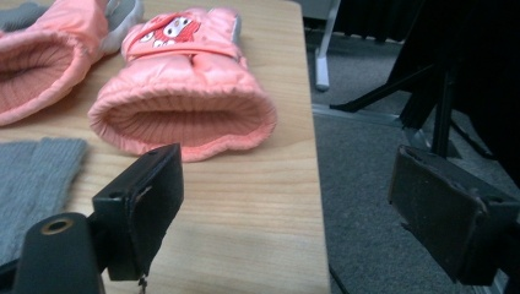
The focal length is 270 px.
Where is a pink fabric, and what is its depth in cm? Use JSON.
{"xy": [184, 97], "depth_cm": 13.2}
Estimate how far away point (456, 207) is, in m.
0.065
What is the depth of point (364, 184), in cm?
96.7
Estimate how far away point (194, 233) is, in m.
0.129
